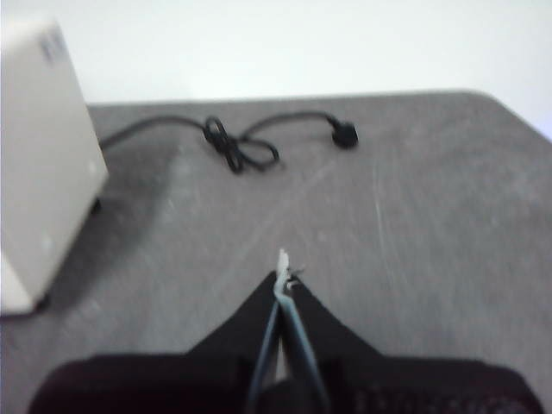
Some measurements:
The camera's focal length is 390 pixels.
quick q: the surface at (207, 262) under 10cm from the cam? no
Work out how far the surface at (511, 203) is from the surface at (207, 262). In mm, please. approximately 325mm
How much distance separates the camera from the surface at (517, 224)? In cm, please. approximately 39cm
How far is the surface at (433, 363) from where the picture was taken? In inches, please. approximately 2in
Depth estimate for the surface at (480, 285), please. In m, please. approximately 0.33m
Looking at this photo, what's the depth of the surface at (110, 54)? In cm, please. approximately 63cm
